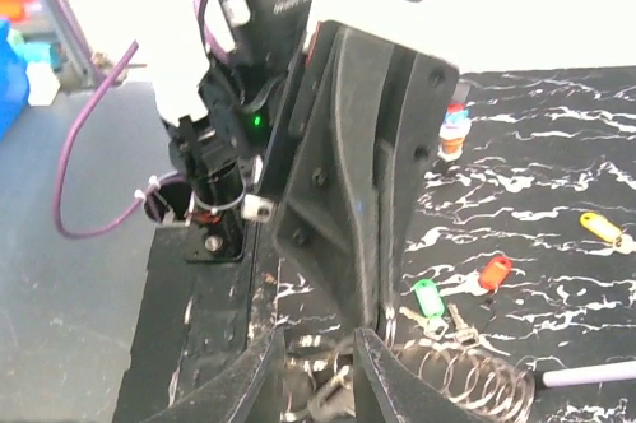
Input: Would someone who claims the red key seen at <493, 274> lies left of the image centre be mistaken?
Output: yes
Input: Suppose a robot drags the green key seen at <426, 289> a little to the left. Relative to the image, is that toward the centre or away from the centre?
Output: toward the centre
